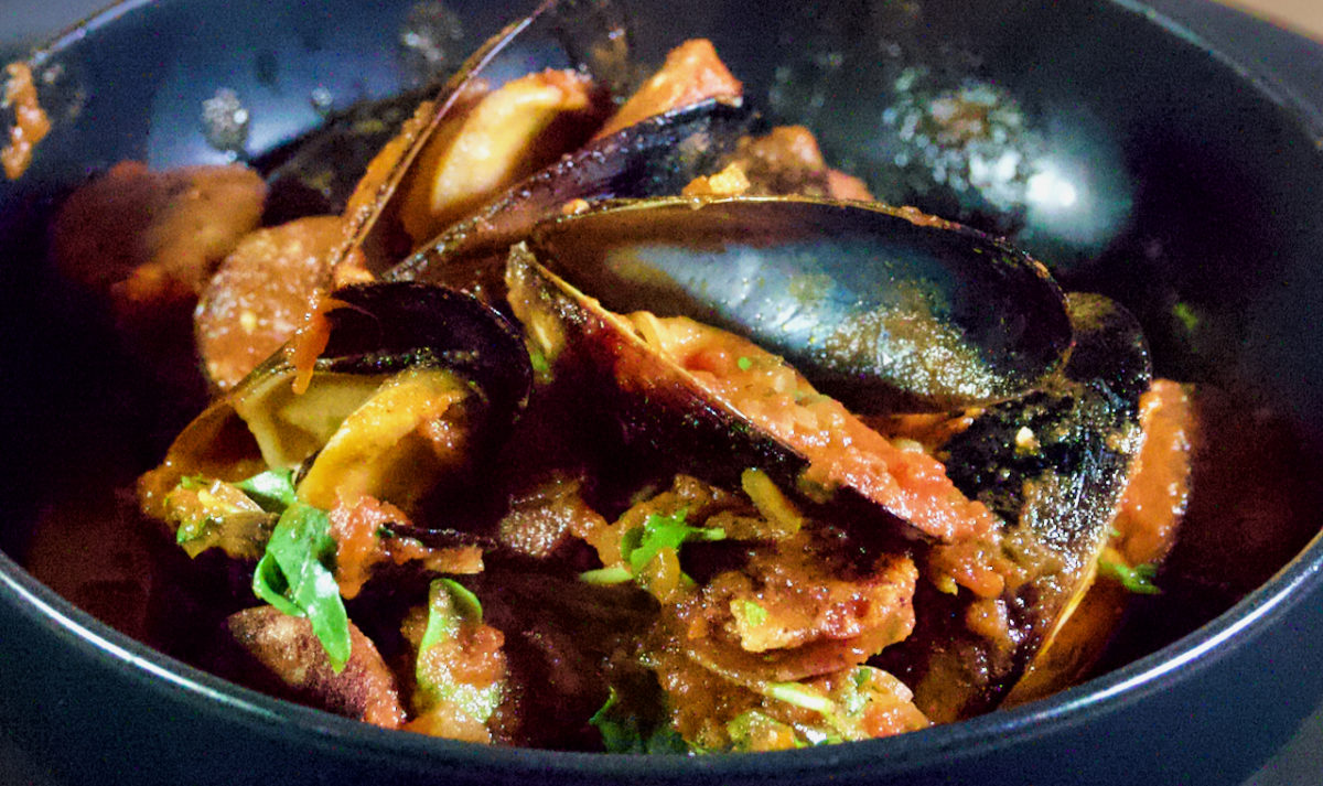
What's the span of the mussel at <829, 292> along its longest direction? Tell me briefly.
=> around 6.5 centimetres
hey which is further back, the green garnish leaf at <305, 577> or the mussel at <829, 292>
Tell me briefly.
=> It's the mussel.
